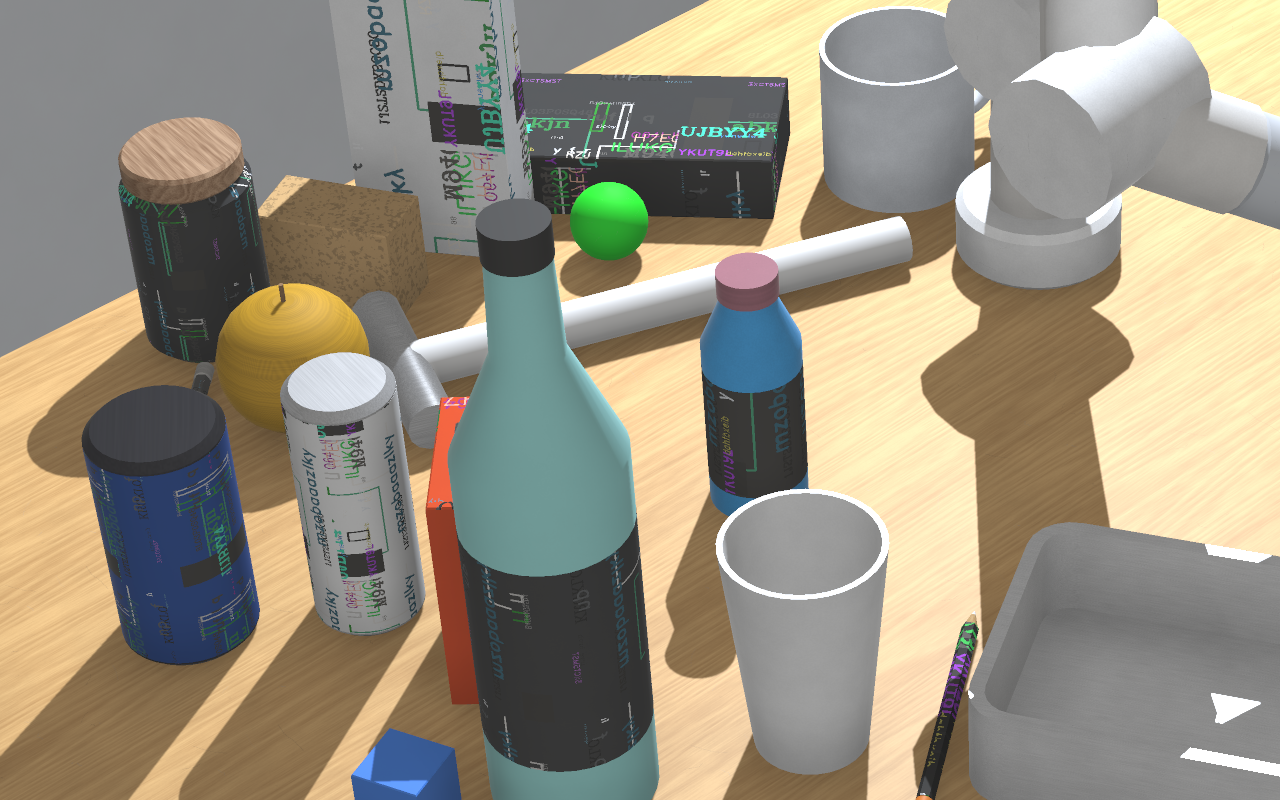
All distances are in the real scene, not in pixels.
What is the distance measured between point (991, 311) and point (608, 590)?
17.13 inches

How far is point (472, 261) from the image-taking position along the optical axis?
5.877 ft

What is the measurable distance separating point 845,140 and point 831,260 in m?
0.087

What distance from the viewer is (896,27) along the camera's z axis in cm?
182.3

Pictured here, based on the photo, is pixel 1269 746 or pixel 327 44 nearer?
pixel 1269 746

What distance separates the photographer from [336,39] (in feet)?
5.673

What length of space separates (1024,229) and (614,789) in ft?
1.478

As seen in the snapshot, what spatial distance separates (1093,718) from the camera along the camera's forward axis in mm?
1462

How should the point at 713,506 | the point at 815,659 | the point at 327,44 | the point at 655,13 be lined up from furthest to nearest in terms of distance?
the point at 655,13 > the point at 327,44 > the point at 713,506 > the point at 815,659

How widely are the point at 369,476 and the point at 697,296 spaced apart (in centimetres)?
29.2

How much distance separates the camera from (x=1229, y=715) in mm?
1457

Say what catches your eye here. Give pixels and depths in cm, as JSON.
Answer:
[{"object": "can", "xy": [353, 493], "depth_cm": 148.9}, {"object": "hammer", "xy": [606, 313], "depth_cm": 170.6}]

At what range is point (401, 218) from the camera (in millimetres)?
1727

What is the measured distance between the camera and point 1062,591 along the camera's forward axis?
1.516 m

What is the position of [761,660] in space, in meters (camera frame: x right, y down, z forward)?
(0.053, 0.113, 1.409)

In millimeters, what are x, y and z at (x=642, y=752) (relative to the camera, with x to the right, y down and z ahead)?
(1, 154, 1422)

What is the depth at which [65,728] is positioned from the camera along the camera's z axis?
4.947 feet

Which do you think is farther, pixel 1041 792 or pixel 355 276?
pixel 355 276
